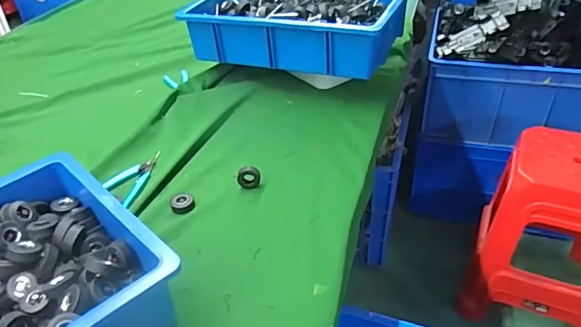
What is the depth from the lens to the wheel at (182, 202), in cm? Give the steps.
Edges: (169, 203), (195, 203)
True size across the view: about 4.0 cm
Apparent size = 195 - 169 = 26 px
Focal length: about 450 px
Distance = focal length * true size / apparent size = 450 * 4.0 / 26 = 69.2 cm
